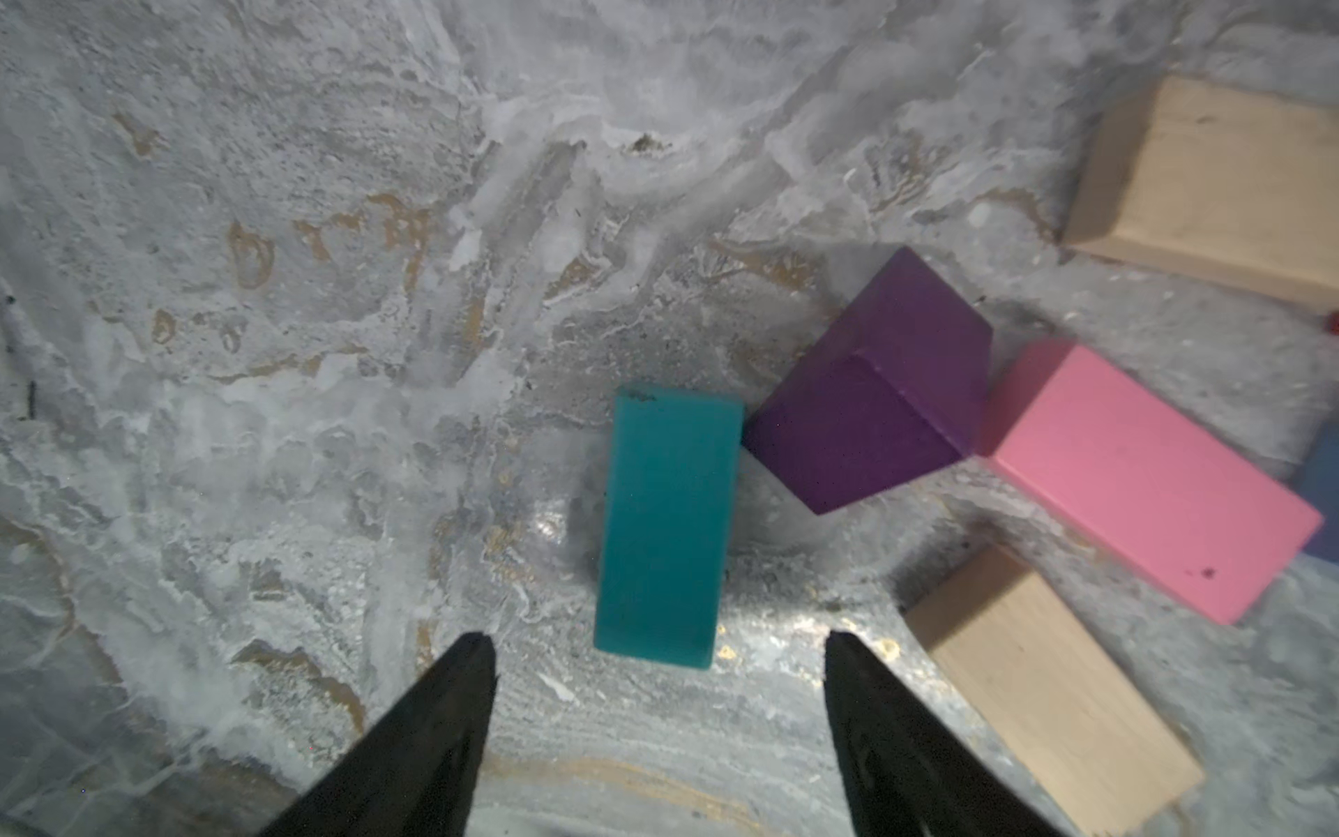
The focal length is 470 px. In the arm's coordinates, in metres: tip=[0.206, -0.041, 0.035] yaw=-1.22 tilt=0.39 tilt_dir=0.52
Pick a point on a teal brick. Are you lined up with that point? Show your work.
Teal brick: pixel (662, 521)
Spot straight below the gripper: (664, 620)
Offset right in the picture ≈ 0.000 m
Offset up in the picture ≈ 0.022 m
Picture right, in the arm's axes = (cos(yaw), sin(yaw)) = (cos(-1.22), sin(-1.22)) = (0.344, -0.939)
Picture up, in the arm's axes = (-sin(yaw), cos(yaw)) = (0.939, 0.344)
Move = offset right × picture right + offset up × picture up = 0.000 × (0.344, -0.939) + 0.022 × (0.939, 0.344) = (0.021, 0.008) m
New position = tip + move = (0.206, -0.041) + (0.021, 0.008) = (0.227, -0.033) m
Distance to move = √(0.021² + 0.008²) = 0.022 m
Lined up (within 0.02 m)? 0.022 ≥ 0.02, so no
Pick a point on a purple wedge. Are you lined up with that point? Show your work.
Purple wedge: pixel (870, 392)
Spot straight below the gripper: (664, 620)
Offset right in the picture ≈ 0.041 m
Offset up in the picture ≈ 0.051 m
Picture right, in the arm's axes = (cos(yaw), sin(yaw)) = (cos(-1.22), sin(-1.22)) = (0.344, -0.939)
Picture up, in the arm's axes = (-sin(yaw), cos(yaw)) = (0.939, 0.344)
Move = offset right × picture right + offset up × picture up = 0.041 × (0.344, -0.939) + 0.051 × (0.939, 0.344) = (0.062, -0.021) m
New position = tip + move = (0.206, -0.041) + (0.062, -0.021) = (0.268, -0.062) m
Distance to move = √(0.062² + (-0.021)²) = 0.065 m
Lined up (within 0.02 m)? 0.065 ≥ 0.02, so no
